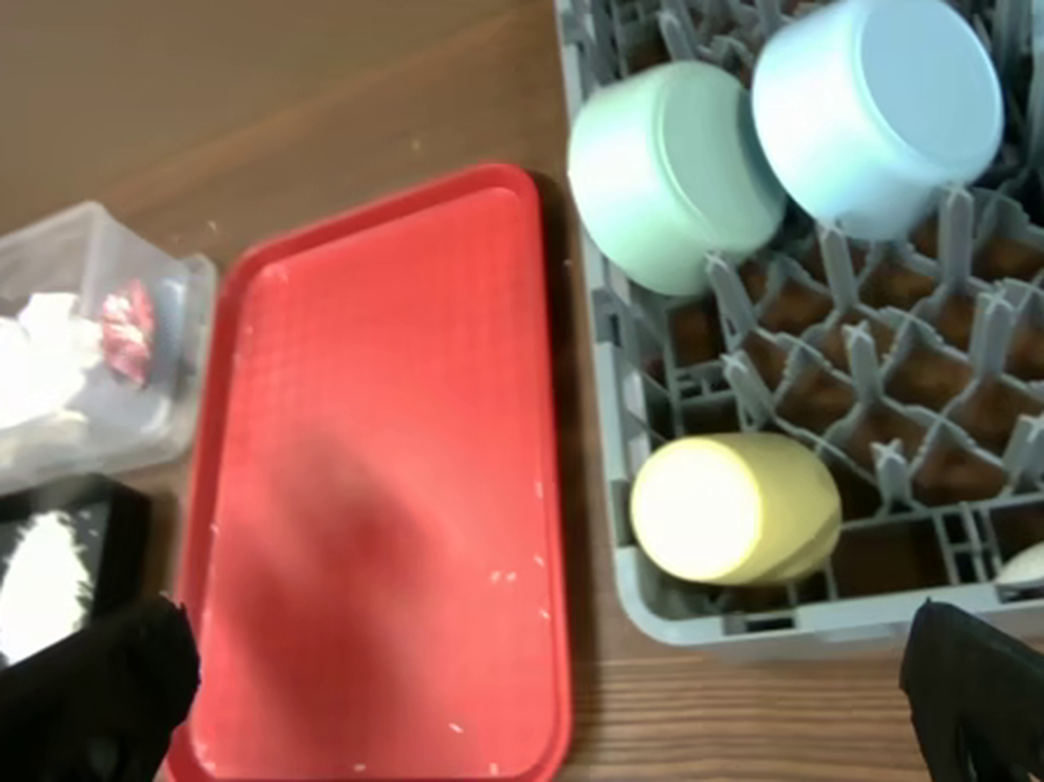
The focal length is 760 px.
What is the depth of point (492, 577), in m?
0.450
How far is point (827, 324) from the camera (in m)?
0.399
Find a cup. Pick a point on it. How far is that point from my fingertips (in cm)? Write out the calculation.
Where the fingertips would meet: at (543, 637), depth: about 9.5 cm
Cup: at (876, 83), depth: about 32.2 cm
Forward = object depth - fingertip depth = 32.2 - 9.5 = 22.7 cm
Right of the fingertips: about 14.1 cm
Down from the fingertips: about -15.2 cm
Straight-line distance = sqrt(forward^2 + right^2 + down^2) = sqrt(22.7^2 + 14.1^2 + (-15.2)^2) = 30.7 cm
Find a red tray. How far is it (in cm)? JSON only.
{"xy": [373, 574], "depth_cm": 48.7}
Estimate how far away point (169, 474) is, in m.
0.605
